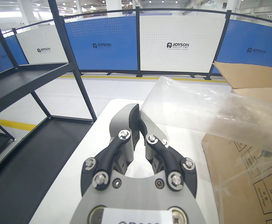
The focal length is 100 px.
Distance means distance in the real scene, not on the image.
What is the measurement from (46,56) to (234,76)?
10.834ft

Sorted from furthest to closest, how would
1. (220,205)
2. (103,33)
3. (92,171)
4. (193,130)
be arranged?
(103,33) → (193,130) → (220,205) → (92,171)

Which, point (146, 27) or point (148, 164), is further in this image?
point (146, 27)

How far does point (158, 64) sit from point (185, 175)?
7.577ft

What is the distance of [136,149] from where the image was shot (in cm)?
26.4

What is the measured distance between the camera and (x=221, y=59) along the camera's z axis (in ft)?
6.061

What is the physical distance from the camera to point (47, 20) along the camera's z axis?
1891 millimetres

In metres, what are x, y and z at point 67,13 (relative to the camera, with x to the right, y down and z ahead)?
(-1.793, -2.493, 2.318)

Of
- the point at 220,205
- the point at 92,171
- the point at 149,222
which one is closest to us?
the point at 149,222

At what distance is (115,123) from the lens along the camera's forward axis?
10.2 centimetres

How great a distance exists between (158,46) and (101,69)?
4.387 ft

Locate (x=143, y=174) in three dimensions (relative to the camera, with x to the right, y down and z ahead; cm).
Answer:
(1.1, 13.6, 21.8)

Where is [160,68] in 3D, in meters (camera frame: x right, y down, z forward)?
(0.455, -0.922, 2.140)

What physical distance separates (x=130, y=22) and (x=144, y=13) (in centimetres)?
28.3

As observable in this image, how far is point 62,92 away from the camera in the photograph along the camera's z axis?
1.750 m

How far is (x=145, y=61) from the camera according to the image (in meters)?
2.091

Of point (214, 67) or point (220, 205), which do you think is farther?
point (214, 67)

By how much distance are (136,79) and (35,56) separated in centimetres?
250.9

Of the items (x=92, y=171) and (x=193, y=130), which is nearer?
(x=92, y=171)

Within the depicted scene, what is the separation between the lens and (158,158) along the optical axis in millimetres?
76

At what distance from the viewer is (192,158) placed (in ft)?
0.787

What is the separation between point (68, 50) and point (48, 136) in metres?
0.482

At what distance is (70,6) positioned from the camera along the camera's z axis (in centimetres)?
230.5
